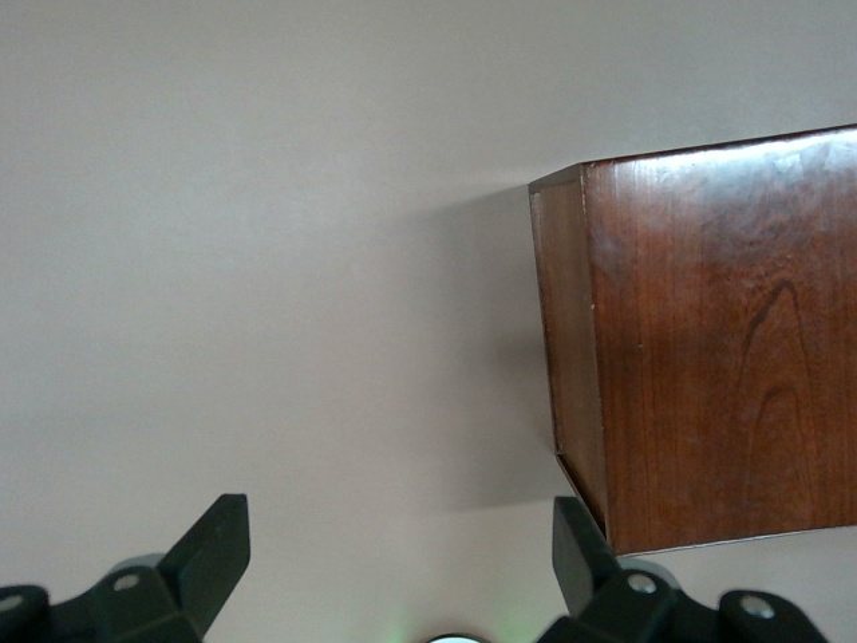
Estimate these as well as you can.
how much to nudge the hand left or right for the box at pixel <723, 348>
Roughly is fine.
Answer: About 0.25m to the right.
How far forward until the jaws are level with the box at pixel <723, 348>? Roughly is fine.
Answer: It's 0.27m.
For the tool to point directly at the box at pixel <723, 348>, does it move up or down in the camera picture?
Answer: It has to go up to point at the box at pixel <723, 348>.
